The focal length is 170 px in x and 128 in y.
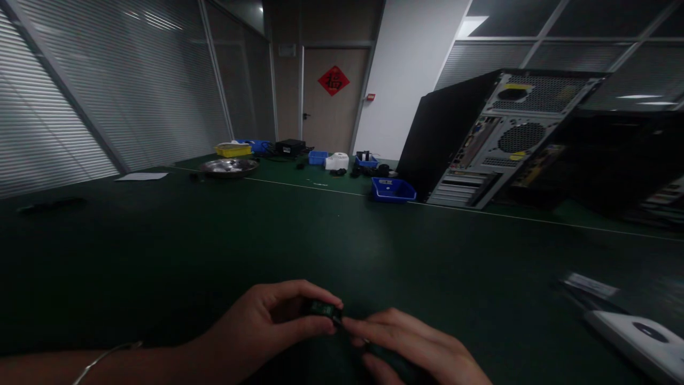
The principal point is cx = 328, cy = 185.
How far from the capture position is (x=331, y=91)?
2.739 meters

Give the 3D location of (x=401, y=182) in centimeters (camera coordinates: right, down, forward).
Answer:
(25.3, -1.6, 57.8)

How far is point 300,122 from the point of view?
3170 millimetres

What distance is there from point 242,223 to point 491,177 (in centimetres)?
78.2

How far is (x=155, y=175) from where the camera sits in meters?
0.595

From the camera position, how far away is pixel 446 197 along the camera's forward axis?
0.507 metres

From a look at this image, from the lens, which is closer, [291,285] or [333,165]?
[291,285]

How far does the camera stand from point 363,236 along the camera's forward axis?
1.807ft

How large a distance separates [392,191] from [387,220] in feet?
0.433

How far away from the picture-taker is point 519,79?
0.316 meters

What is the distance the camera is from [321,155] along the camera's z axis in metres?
0.910

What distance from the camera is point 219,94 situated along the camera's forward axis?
1918mm

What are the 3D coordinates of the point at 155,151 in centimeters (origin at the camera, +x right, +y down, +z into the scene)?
(-175.5, -45.4, 167.5)

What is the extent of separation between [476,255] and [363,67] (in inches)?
121.55

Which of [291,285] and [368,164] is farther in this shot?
[368,164]

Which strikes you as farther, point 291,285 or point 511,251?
point 511,251

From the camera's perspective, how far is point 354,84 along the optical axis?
257.6 centimetres

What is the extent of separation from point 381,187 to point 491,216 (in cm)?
37.3

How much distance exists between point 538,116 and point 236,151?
1.084 meters

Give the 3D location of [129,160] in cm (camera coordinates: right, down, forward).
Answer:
(-177.7, -29.8, 147.4)

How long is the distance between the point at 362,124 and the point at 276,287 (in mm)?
3224
